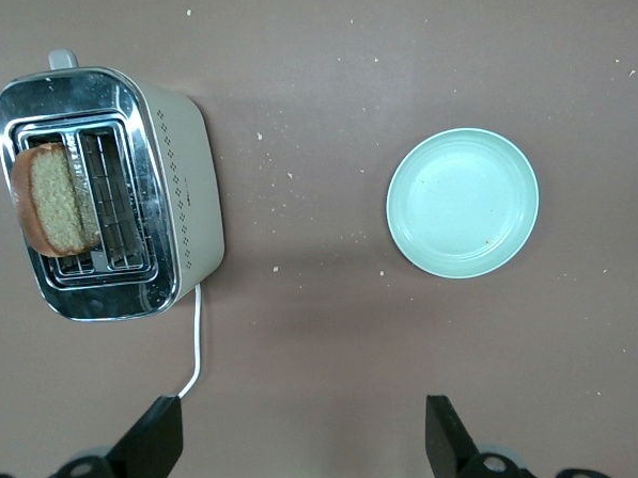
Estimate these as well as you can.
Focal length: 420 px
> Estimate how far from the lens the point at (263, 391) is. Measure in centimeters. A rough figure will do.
~64 centimeters
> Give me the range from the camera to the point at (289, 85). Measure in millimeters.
~546 millimeters
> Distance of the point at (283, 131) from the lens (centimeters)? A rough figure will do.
~56 centimeters
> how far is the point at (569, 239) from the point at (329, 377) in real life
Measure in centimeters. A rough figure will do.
~39 centimeters
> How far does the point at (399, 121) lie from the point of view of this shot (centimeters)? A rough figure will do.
~54 centimeters
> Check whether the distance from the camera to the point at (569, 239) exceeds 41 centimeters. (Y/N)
Y
